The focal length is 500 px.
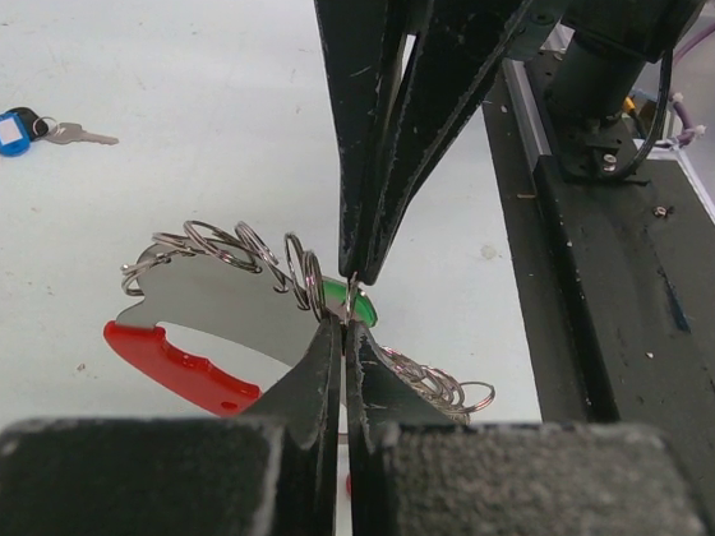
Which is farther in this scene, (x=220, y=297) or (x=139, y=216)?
(x=139, y=216)

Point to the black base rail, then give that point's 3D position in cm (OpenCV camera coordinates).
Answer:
(627, 278), at (18.0, 0.7, 33.3)

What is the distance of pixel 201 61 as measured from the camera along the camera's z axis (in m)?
0.466

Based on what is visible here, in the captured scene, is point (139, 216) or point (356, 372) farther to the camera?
point (139, 216)

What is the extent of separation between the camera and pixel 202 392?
7.83 inches

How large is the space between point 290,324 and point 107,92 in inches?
14.30

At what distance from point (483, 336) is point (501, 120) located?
25.4 cm

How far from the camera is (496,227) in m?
0.358

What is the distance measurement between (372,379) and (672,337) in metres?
0.283

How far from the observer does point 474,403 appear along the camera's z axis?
0.272m

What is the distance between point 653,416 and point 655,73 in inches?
15.83

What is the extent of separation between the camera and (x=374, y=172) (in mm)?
131

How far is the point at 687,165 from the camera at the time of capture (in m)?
0.419

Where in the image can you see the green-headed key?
(361, 303)

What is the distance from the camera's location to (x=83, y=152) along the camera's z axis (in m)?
0.375

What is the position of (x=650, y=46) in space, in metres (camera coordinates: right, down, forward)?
(0.211, -0.160, 0.360)

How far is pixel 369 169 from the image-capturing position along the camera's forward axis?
0.425 ft

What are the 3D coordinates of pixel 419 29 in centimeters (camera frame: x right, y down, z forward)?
(1.4, -5.2, 11.0)

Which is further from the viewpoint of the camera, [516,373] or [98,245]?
[98,245]
